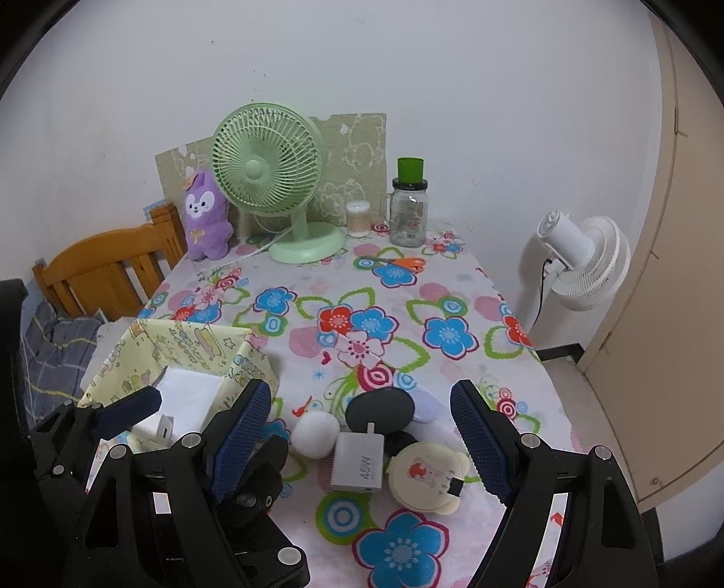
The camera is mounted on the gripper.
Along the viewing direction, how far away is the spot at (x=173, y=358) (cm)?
31.5

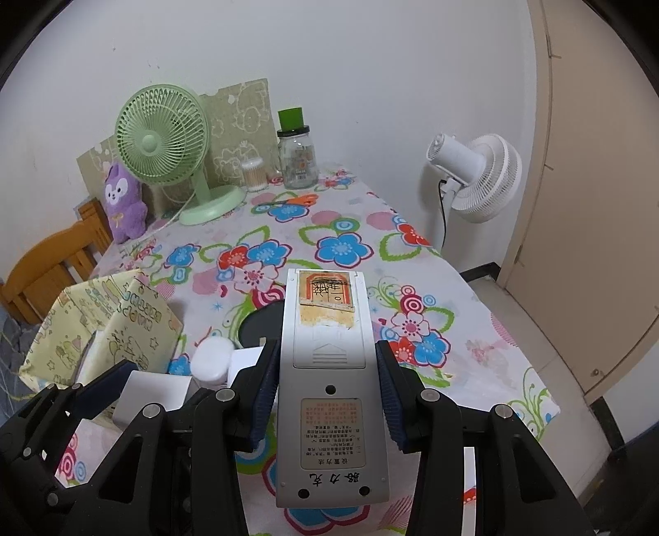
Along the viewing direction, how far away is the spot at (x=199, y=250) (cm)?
41.1

